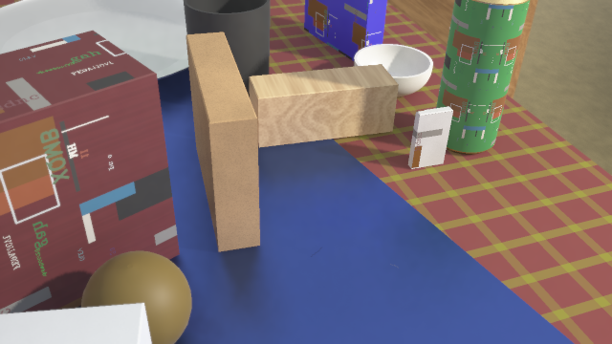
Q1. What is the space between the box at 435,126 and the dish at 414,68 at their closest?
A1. 9 cm

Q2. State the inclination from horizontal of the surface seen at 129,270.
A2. 7 deg

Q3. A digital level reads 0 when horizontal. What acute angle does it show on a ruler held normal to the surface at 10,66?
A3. 90 deg

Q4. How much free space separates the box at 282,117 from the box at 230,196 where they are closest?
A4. 2 cm

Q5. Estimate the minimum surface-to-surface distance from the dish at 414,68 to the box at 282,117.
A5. 2 cm

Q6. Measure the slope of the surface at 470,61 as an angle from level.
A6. 90 deg

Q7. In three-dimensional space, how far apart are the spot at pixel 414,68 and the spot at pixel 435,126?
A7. 16 cm

